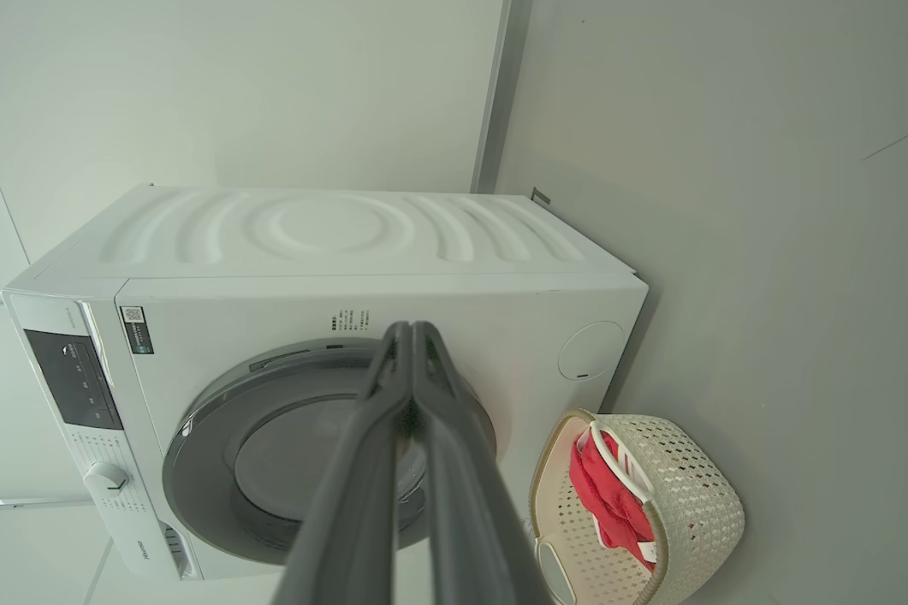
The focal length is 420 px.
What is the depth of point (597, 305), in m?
0.524
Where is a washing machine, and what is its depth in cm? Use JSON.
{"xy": [204, 312], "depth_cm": 45.3}
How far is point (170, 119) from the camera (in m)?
0.827
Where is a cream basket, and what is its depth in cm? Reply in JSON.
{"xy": [691, 501], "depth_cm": 42.6}
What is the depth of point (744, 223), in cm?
46.2
